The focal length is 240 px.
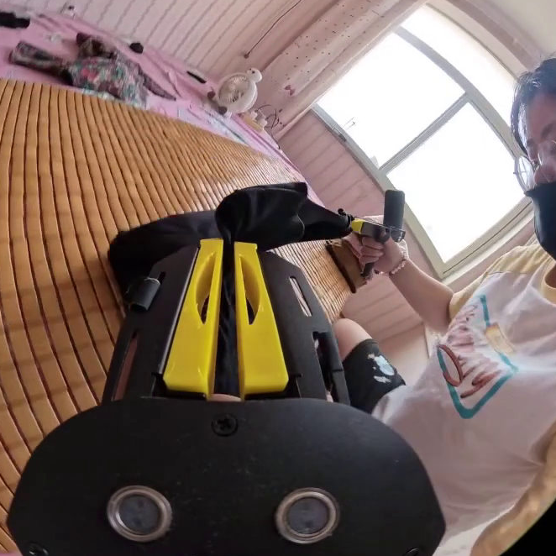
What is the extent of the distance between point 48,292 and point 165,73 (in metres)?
1.177

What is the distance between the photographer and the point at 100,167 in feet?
1.009

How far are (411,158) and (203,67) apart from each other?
5.861 feet

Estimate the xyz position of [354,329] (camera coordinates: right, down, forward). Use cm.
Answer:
(22.9, 15.5, 68.8)

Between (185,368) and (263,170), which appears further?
(263,170)

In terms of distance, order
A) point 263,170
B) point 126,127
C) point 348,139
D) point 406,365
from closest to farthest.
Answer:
point 126,127 → point 263,170 → point 406,365 → point 348,139

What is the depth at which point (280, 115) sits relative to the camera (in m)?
1.625

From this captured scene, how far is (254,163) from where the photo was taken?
897 mm

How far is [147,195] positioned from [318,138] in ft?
5.748

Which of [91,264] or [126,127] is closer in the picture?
[91,264]

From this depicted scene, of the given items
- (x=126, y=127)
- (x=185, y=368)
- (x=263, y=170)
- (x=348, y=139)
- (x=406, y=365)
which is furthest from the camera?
(x=348, y=139)

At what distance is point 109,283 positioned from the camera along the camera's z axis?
0.252 m

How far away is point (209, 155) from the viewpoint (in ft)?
2.071

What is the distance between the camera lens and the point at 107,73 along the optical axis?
1.150ft

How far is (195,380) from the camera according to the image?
6.3 cm

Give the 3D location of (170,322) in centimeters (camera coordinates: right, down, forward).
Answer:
(-3.6, 1.6, 7.4)

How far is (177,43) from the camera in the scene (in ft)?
3.148

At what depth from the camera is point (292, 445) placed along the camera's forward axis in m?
0.049

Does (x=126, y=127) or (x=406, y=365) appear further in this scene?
(x=406, y=365)

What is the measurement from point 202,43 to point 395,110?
5.180 feet

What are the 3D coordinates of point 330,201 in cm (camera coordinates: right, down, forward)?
(43.6, -59.9, 181.9)

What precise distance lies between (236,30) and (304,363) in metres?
2.099

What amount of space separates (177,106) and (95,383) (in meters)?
0.908
